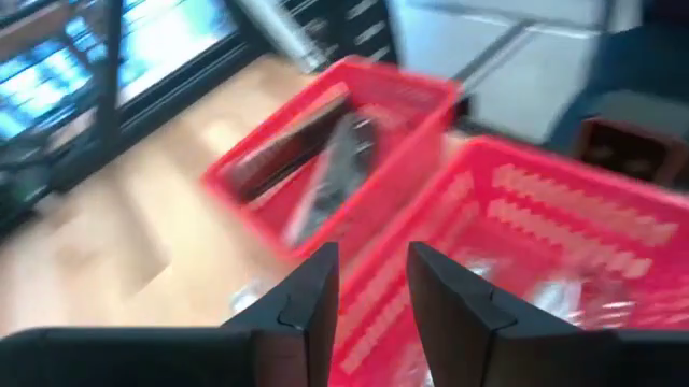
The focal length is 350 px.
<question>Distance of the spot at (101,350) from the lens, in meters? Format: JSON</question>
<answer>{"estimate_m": 0.034}</answer>
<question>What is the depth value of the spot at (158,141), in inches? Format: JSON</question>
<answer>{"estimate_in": 16.1}</answer>
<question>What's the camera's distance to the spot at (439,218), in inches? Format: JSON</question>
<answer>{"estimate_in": 7.6}</answer>
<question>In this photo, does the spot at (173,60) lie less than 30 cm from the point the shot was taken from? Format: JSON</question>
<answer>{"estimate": false}</answer>
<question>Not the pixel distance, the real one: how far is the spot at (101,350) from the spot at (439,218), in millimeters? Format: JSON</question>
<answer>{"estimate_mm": 175}</answer>
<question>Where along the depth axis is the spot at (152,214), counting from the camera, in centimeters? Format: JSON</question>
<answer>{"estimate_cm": 32.5}</answer>
